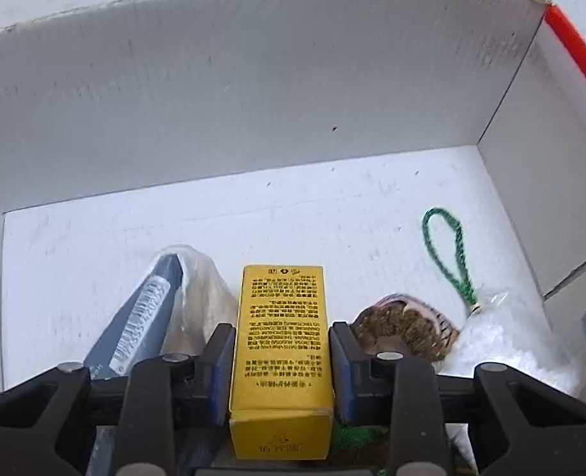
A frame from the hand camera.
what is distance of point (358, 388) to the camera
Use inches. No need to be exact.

4 inches

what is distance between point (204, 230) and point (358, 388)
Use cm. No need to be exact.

14 centimetres

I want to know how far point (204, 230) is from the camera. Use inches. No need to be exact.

9 inches

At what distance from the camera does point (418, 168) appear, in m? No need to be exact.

0.26 metres

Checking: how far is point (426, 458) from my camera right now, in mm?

64 millimetres

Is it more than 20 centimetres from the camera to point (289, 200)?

Yes

